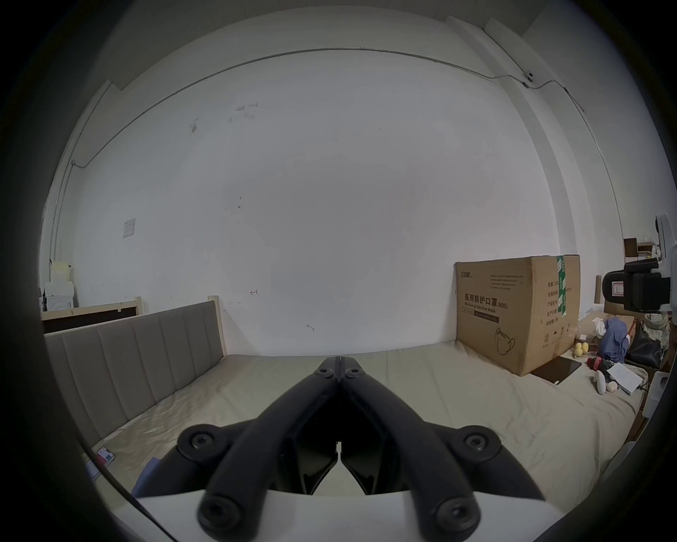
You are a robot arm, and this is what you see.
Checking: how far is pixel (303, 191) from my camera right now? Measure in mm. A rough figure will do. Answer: About 1136mm
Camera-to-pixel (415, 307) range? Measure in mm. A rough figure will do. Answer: About 1135mm
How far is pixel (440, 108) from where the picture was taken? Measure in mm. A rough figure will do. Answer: About 1137mm
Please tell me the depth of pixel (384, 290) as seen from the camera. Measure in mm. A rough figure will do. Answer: About 1135mm
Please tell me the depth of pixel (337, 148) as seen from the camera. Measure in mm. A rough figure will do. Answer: About 1140mm
